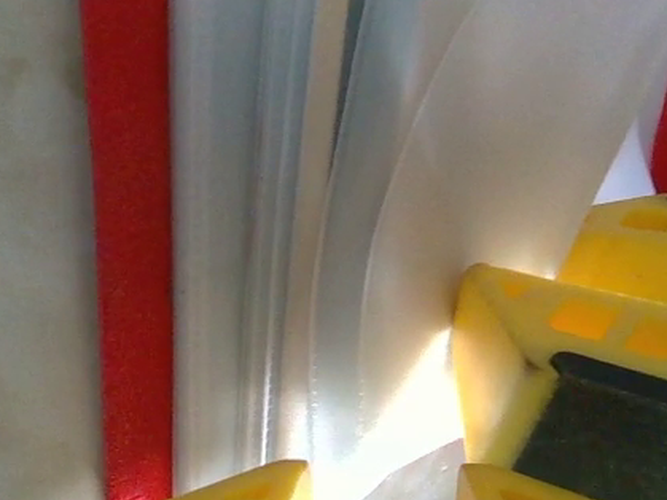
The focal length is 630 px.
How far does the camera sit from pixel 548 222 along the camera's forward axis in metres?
0.134

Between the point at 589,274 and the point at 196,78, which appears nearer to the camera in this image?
the point at 196,78

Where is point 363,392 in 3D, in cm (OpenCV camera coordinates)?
(0.6, 2.6, 11.6)

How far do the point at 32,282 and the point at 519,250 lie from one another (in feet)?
0.300

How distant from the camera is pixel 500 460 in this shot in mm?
96

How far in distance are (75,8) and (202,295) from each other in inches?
1.60

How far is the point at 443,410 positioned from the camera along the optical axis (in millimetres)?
137

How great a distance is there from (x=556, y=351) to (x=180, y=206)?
57 millimetres

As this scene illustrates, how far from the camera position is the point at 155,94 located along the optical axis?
0.083m

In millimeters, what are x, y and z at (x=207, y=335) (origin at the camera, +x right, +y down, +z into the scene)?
(-18, 13, 94)

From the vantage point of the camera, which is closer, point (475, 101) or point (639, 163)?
point (475, 101)

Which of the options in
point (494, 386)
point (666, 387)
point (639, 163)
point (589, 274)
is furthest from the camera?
point (639, 163)

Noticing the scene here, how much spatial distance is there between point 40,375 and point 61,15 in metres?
0.047

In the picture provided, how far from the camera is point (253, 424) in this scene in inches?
4.08

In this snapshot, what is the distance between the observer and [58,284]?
8.7 centimetres

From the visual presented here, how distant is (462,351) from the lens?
0.118m

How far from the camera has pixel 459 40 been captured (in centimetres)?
11.0
